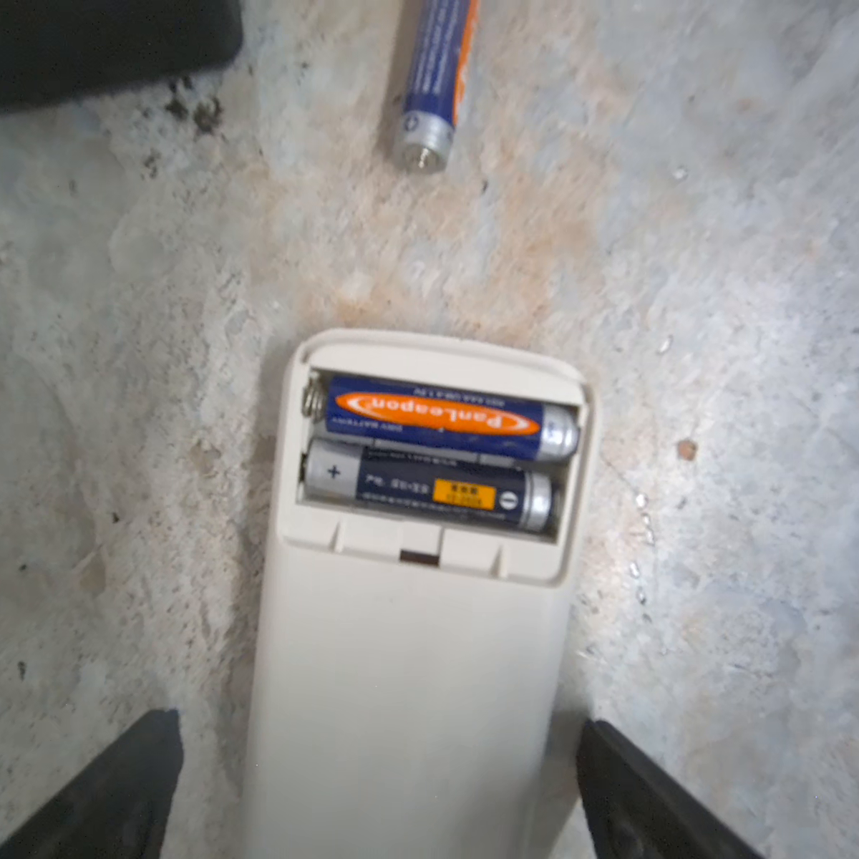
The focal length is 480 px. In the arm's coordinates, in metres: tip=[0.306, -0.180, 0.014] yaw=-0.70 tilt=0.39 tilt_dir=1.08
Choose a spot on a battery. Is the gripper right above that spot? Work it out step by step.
Battery: at (439, 487)
Spot straight below the gripper: (376, 735)
Gap right in the image ≈ 0.011 m
Gap up in the image ≈ 0.047 m
Image right, in the arm's axes = (cos(yaw), sin(yaw)) = (cos(-0.70), sin(-0.70)) = (0.765, -0.644)
Image up, in the arm's axes = (-sin(yaw), cos(yaw)) = (0.644, 0.765)
Move = gap right · image right + gap up · image up = 0.011 · (0.765, -0.644) + 0.047 · (0.644, 0.765) = (0.039, 0.029) m
Target = tip + move = (0.306, -0.180) + (0.039, 0.029) = (0.345, -0.151) m
Distance to move = √(0.039² + 0.029²) = 0.049 m
Lined up (within 0.02 m)? 0.049 ≥ 0.02, so no
